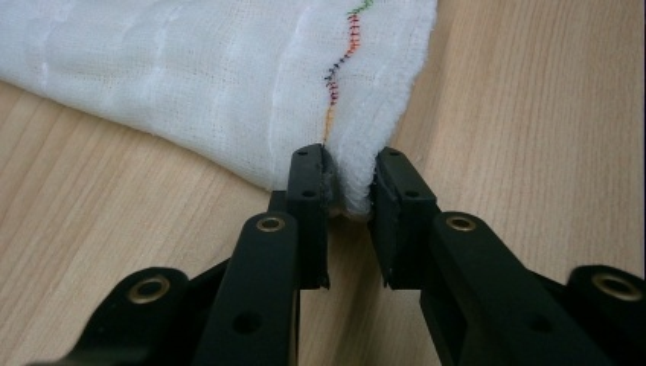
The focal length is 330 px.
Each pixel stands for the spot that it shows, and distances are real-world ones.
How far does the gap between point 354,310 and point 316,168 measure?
0.151 feet

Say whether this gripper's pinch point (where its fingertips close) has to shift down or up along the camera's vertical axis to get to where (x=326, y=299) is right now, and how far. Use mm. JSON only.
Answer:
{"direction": "down", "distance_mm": 41}

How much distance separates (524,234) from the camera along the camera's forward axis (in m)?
0.107

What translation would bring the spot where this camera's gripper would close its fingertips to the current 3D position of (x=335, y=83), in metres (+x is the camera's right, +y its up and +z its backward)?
(0.000, 0.029, -0.002)

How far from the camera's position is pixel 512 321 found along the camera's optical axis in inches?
1.97

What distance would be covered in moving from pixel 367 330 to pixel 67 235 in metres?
0.107

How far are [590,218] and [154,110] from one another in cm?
15.8

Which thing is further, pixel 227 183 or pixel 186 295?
pixel 227 183

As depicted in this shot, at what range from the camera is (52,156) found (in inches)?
5.00

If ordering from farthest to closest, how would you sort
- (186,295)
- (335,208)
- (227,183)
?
1. (227,183)
2. (335,208)
3. (186,295)

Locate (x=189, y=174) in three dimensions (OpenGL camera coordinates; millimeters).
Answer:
(-49, 3, -121)

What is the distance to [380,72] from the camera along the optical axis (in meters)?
0.105

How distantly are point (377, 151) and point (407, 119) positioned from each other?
0.120 ft

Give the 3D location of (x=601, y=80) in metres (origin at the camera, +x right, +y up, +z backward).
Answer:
(0.109, 0.040, -0.129)

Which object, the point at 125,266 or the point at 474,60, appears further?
the point at 474,60

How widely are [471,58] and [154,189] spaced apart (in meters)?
0.134

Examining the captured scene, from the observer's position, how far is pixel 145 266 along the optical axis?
109 millimetres

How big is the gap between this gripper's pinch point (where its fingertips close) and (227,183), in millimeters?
41

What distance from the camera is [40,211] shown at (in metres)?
0.118

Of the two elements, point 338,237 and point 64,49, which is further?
point 64,49

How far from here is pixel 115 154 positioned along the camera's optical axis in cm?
12.6

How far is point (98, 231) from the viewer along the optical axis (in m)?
0.115

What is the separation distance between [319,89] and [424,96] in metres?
0.045

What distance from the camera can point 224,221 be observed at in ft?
0.373

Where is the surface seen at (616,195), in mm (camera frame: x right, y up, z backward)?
(99, -4, -111)

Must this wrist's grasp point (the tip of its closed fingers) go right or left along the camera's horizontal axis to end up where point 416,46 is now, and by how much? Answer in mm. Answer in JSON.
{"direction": "right", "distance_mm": 26}

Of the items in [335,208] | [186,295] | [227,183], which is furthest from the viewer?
[227,183]
